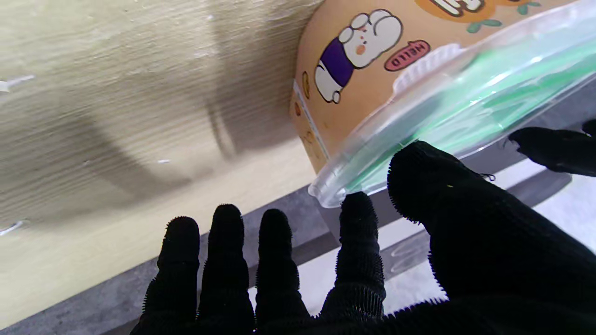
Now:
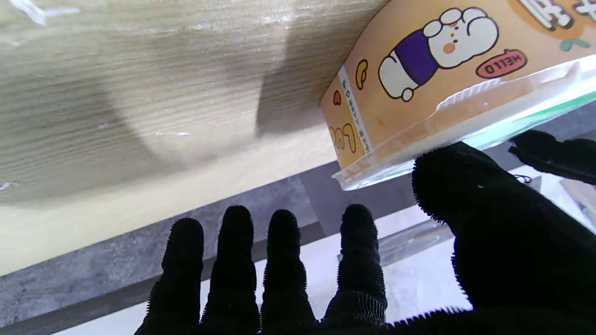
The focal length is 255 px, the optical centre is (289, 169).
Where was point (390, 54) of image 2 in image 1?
[318, 63]
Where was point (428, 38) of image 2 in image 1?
[343, 44]
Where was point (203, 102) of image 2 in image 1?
[170, 131]
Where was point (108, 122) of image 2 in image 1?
[89, 159]
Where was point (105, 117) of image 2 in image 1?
[85, 155]
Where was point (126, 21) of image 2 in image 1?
[74, 77]
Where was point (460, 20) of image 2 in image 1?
[367, 23]
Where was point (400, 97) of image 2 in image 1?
[332, 101]
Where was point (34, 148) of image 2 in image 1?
[33, 188]
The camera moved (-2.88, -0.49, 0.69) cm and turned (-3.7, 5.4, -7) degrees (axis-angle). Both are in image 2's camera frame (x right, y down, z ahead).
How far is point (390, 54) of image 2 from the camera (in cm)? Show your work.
Match in image 1: (318, 63)
Lens distortion: small
Without the rotation = (318, 63) rotated by (3.7, -5.4, 7) degrees = (308, 47)
Parallax in x = 308 - 390 = -82 px
Pixels from centre = 308 - 289 = 19 px
Depth = (focal length * move right - pixels from centre * move ahead) / parallax = (255 * (-2.88) - 19 * 0.69) / (-82) = (-734.4 - 13.11) / (-82) = -747.51 / (-82) = 9.1 cm
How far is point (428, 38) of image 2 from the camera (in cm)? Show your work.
Match in image 1: (343, 44)
Lens distortion: small
Without the rotation = (343, 44) rotated by (3.7, -5.4, 7) degrees = (336, 32)
Parallax in x = 336 - 428 = -92 px
Pixels from centre = 336 - 289 = 47 px
Depth = (focal length * move right - pixels from centre * move ahead) / parallax = (255 * (-2.88) - 47 * 0.69) / (-92) = (-734.4 - 32.43) / (-92) = -766.83 / (-92) = 8.3 cm
